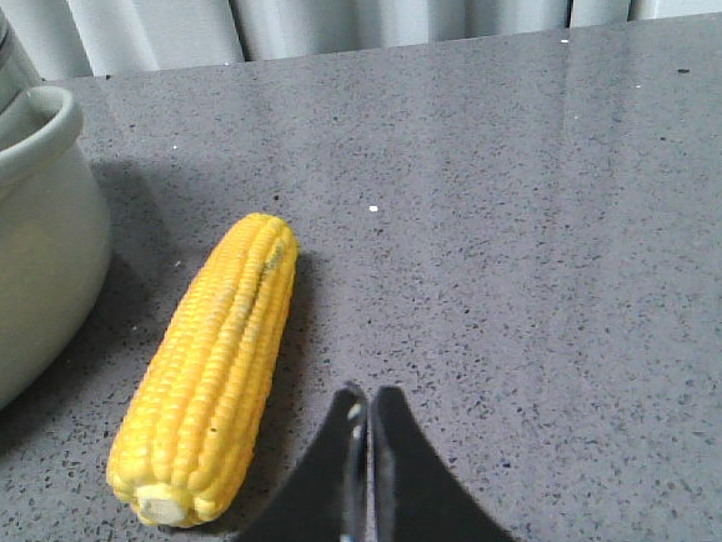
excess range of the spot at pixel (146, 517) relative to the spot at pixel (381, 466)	0.128 meters
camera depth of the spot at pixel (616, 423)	0.242 meters
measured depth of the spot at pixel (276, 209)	0.384 meters
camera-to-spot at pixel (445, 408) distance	0.257 meters
